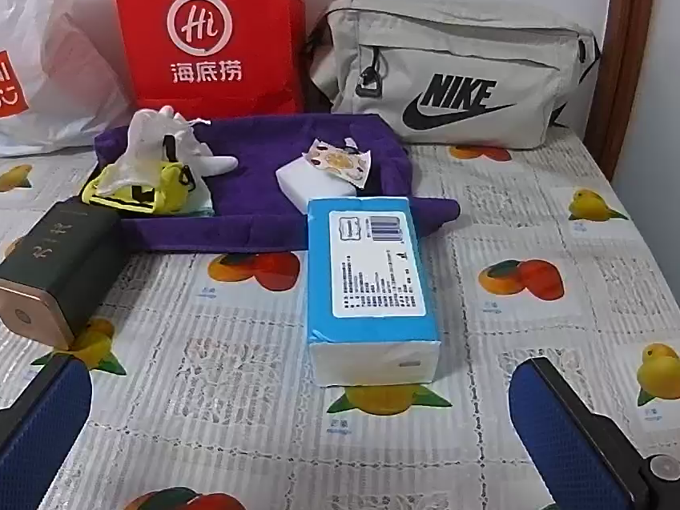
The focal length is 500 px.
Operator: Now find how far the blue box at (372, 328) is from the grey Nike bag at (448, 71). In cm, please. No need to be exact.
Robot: 37
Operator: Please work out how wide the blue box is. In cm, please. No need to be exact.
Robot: 9
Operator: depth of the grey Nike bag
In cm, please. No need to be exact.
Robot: 56
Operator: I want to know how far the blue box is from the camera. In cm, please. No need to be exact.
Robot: 32
